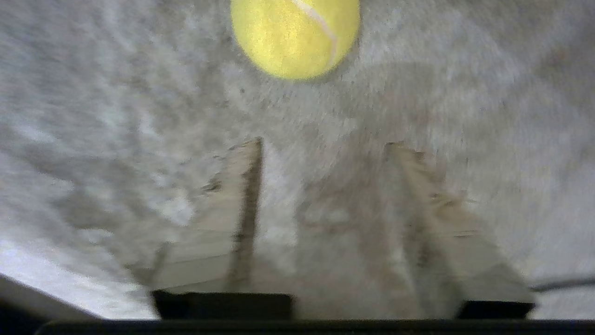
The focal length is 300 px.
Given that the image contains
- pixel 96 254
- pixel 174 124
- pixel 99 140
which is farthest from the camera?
pixel 96 254

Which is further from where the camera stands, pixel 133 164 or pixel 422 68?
pixel 133 164

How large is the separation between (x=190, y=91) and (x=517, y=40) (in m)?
0.23

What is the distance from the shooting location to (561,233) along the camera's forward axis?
242 millimetres

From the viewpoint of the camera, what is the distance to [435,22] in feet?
0.57

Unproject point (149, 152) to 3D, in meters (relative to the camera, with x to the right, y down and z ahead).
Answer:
(-0.153, -0.015, 0.304)

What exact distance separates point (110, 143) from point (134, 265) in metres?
0.25

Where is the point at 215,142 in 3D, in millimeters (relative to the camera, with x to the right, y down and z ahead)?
(-77, -23, 273)

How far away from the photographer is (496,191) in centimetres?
23.3

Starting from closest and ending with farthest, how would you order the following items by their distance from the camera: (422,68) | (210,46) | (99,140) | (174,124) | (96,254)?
(422,68), (210,46), (174,124), (99,140), (96,254)

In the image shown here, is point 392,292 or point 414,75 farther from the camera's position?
point 392,292

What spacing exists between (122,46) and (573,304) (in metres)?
0.47

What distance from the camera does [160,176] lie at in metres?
0.32

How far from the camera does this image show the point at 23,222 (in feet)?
1.57

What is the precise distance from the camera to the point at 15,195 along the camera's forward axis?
43.0 centimetres

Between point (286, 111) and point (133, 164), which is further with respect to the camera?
point (133, 164)

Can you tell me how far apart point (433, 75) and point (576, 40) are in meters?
0.07

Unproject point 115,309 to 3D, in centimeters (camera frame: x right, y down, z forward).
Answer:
(-35.8, 27.5, 57.5)

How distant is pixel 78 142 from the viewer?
0.32 meters

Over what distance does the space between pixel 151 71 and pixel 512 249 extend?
1.134 feet

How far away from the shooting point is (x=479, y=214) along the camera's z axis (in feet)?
0.82

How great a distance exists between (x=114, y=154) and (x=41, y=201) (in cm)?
20.8

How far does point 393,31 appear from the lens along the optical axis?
0.602 feet
